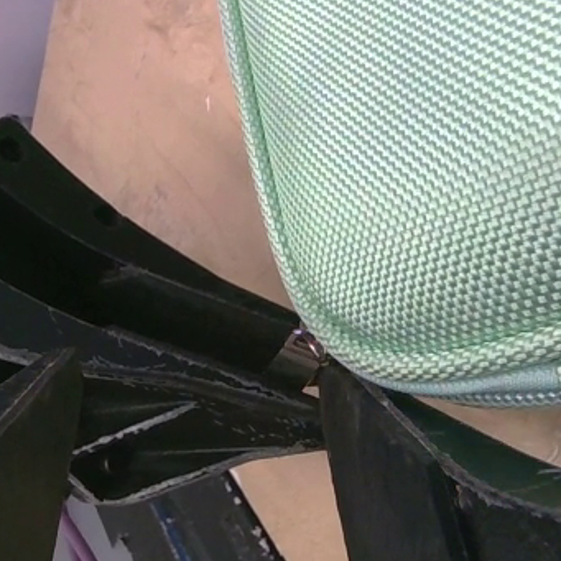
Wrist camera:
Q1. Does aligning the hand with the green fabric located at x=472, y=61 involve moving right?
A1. Yes

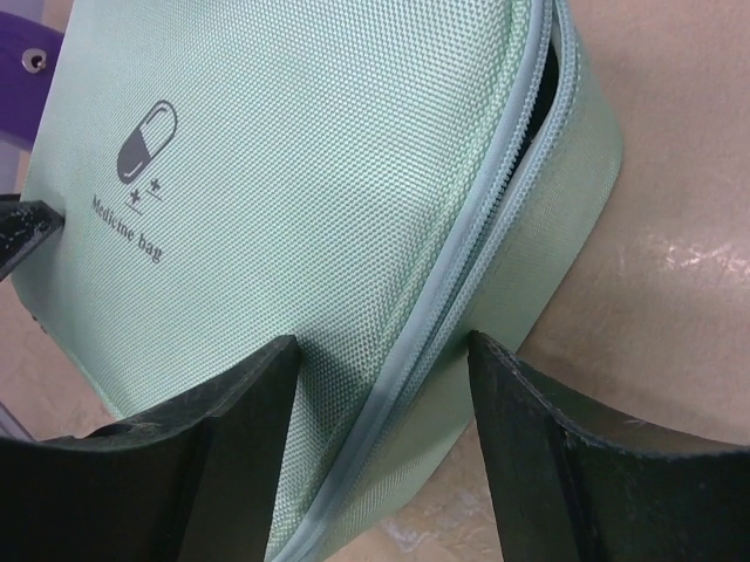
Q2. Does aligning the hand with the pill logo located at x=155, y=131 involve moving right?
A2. No

